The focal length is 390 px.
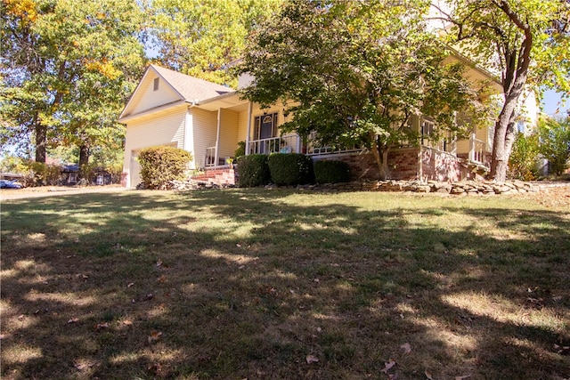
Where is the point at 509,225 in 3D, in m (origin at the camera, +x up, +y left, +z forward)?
(-0.52, -3.26, 5.70)

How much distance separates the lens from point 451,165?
12492mm

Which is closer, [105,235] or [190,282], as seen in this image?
[190,282]

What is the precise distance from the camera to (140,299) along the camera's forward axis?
141 inches

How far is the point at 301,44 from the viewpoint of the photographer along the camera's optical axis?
959cm

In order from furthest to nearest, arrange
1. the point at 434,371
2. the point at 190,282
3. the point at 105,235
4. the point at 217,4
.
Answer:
1. the point at 217,4
2. the point at 105,235
3. the point at 190,282
4. the point at 434,371

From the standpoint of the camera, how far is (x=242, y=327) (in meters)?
3.07

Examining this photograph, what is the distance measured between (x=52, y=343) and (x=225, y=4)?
93.4ft

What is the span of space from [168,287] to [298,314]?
135 cm

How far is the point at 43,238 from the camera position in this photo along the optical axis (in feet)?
18.1

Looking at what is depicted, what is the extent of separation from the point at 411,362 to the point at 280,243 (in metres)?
2.80

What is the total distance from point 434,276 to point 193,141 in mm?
14870

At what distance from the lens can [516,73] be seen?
10.6 m

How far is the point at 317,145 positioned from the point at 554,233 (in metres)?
7.42

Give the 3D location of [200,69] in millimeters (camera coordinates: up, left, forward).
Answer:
(8204, 5743, 26859)

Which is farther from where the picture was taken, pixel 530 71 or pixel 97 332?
pixel 530 71

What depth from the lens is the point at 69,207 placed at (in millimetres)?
8531

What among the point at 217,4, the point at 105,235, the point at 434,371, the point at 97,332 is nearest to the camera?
the point at 434,371

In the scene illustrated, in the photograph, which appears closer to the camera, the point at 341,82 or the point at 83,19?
the point at 341,82

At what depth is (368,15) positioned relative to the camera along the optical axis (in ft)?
31.6

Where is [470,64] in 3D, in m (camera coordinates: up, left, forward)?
(3.60, -5.32, 11.27)

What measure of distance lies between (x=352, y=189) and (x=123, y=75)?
707 inches

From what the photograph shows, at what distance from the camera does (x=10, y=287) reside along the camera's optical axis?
12.7 feet
